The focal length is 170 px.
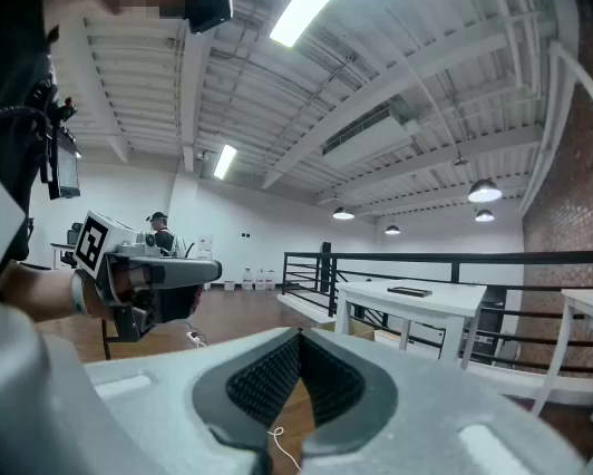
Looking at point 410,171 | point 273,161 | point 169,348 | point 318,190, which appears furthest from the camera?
point 318,190

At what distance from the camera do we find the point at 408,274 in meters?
5.399

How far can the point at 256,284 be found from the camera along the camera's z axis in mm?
4239

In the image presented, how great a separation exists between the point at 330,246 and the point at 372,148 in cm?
247.3

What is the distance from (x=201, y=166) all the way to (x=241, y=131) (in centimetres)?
163.4

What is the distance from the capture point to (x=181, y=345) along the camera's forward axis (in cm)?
126.2

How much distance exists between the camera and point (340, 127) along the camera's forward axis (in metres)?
2.142

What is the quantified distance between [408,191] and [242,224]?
484.3cm

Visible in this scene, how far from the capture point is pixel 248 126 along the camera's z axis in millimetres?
2587

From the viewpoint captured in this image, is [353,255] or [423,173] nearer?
[353,255]

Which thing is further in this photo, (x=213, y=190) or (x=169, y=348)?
(x=213, y=190)

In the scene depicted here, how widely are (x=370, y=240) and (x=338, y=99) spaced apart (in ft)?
18.345

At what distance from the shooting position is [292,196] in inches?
197.31

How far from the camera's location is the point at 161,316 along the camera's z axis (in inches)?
7.67

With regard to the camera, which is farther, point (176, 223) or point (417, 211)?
point (417, 211)

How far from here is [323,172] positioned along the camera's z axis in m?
4.020

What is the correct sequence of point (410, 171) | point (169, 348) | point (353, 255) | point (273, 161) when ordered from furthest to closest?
point (273, 161), point (410, 171), point (353, 255), point (169, 348)

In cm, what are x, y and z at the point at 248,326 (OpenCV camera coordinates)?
(-65.4, 117.7, 204.3)

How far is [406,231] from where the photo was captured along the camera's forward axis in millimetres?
5832

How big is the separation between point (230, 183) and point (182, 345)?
3808 millimetres

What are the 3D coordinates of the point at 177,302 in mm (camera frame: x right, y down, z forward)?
(-175, 94, 209)

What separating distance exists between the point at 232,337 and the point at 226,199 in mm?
3393

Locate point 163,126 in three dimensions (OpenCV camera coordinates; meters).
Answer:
(-2.469, -2.062, 2.344)
